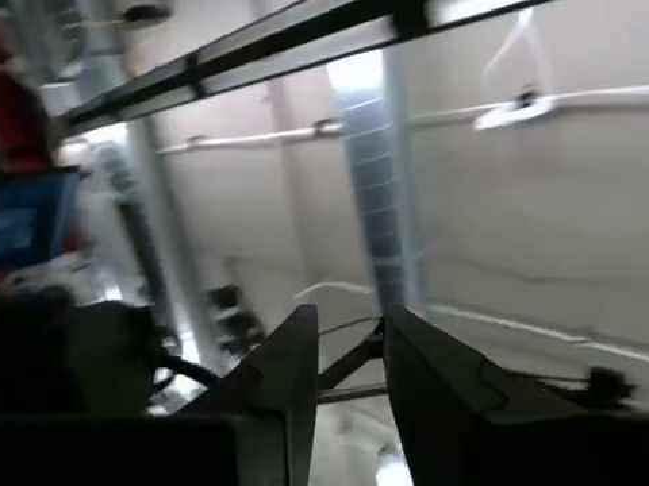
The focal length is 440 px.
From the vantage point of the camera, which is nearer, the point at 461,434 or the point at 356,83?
the point at 461,434

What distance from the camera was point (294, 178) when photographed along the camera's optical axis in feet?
11.931

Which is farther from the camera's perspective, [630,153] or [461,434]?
[630,153]

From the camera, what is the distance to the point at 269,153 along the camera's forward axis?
3.700 m

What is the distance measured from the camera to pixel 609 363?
258.6 centimetres

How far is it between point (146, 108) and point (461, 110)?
1.944 metres

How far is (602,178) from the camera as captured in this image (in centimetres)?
227.5

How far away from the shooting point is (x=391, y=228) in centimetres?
295.6

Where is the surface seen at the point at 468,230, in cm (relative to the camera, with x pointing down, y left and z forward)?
(-8.2, -91.3, 282.4)

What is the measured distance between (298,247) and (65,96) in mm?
2946

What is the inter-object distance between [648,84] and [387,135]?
128.4 cm

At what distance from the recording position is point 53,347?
0.193 m

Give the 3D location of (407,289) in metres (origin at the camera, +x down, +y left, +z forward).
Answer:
(0.325, -0.574, 3.072)

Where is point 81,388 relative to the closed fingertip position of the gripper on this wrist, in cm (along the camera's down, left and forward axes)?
(4.4, 11.3, 7.7)

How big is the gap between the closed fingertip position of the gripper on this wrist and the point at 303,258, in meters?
3.834

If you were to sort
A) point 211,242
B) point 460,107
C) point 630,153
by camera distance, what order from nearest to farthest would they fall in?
point 630,153, point 460,107, point 211,242

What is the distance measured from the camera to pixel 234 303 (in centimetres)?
492.4

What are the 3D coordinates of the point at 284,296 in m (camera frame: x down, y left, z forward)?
(0.527, 0.400, 4.316)

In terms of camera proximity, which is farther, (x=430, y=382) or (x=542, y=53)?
(x=542, y=53)

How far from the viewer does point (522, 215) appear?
258.2 centimetres

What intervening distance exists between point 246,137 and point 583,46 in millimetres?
2542

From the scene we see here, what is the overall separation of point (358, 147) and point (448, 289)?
45.73 inches

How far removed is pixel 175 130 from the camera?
4411 mm

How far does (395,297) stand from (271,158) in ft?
5.136

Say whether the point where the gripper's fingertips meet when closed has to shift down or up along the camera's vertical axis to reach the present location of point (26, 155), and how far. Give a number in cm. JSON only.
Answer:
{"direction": "up", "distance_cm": 43.1}

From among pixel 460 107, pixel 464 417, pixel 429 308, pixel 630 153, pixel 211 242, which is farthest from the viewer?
pixel 211 242

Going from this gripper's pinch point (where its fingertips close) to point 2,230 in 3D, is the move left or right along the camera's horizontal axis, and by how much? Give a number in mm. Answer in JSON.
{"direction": "left", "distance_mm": 834}
